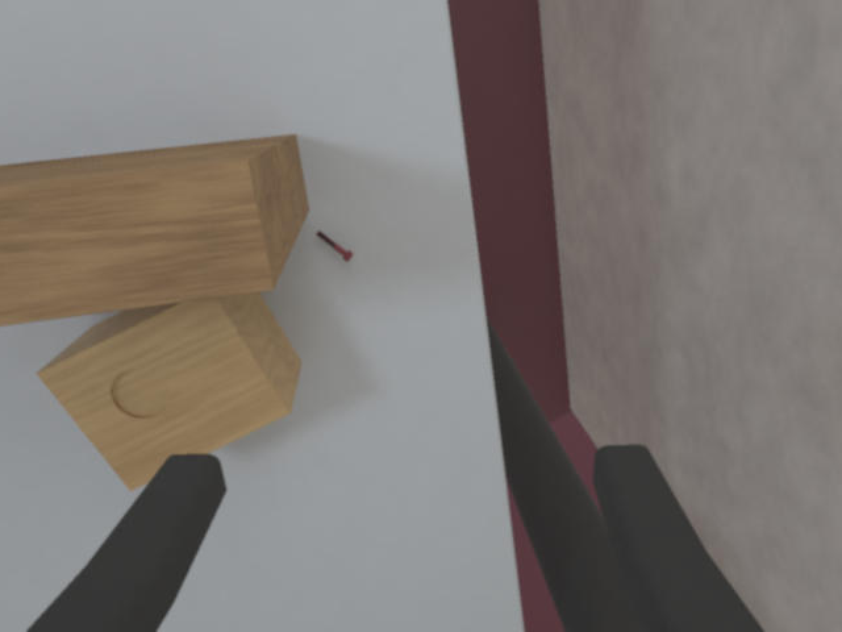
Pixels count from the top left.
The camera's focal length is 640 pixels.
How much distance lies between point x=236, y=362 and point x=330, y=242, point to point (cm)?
approximately 10.0cm
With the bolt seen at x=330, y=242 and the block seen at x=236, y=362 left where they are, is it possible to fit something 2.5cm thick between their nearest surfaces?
yes
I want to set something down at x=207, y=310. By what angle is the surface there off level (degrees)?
approximately 0°
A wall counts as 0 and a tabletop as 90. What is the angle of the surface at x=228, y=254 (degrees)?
approximately 90°
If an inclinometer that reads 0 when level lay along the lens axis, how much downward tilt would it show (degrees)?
approximately 71°
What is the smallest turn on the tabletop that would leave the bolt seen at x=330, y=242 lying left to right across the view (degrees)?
approximately 40°
